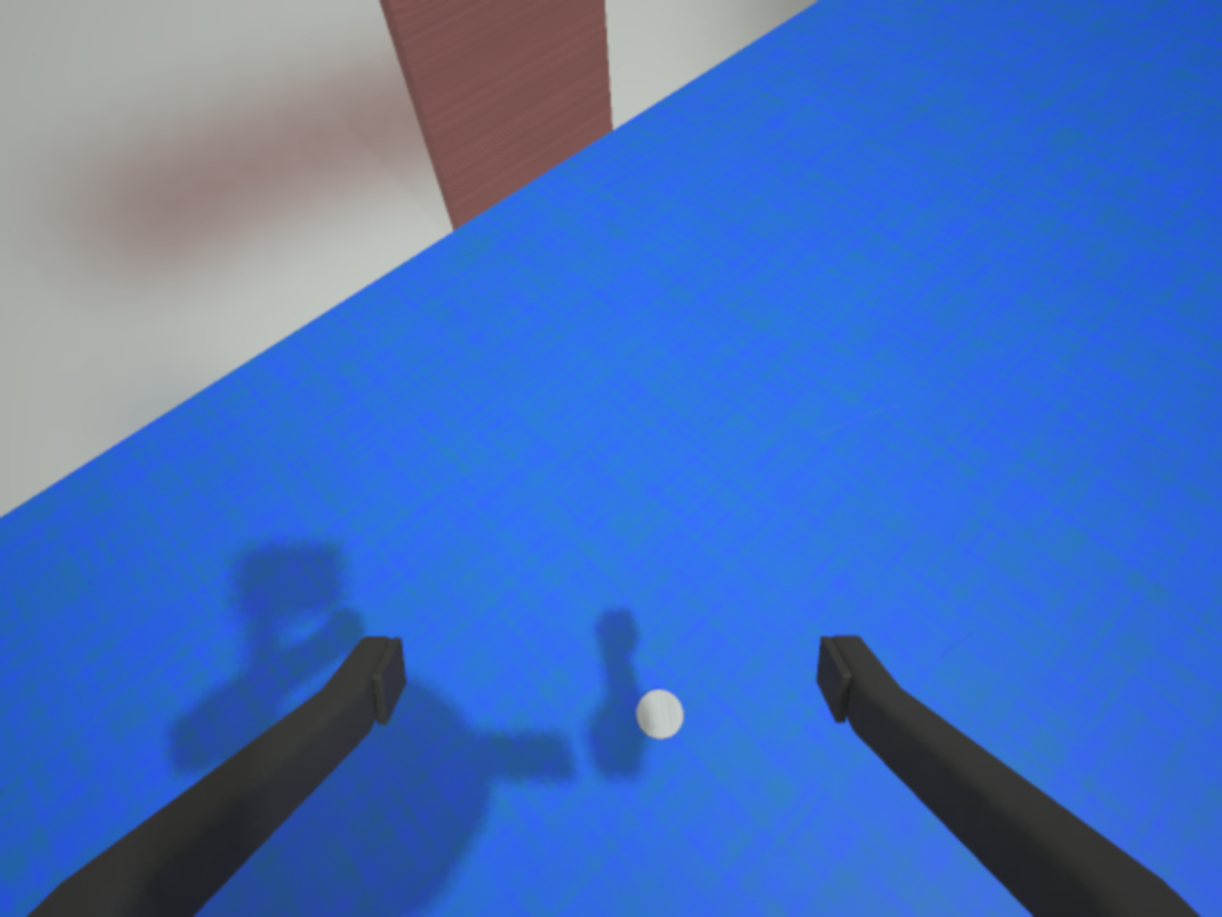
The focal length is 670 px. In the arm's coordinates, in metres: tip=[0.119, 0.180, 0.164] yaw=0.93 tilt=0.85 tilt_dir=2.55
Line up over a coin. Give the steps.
Coin: pixel (659, 715)
Spot straight below the gripper: (629, 738)
Error right in the picture ≈ 0.012 m
Error up in the picture ≈ 0.009 m
Picture right, in the arm's axes = (cos(yaw), sin(yaw)) = (cos(0.93), sin(0.93)) = (0.598, 0.802)
Picture up, in the arm's axes = (-sin(yaw), cos(yaw)) = (-0.802, 0.598)
Move = error right × picture right + error up × picture up = 0.012 × (0.598, 0.802) + 0.009 × (-0.802, 0.598) = (0.000, 0.015) m
Target = tip + move = (0.119, 0.180) + (0.000, 0.015) = (0.119, 0.195) m
Distance to move = √(0.000² + 0.015²) = 0.015 m
Lined up already (within 0.02 m)? 0.015 < 0.02, so yes
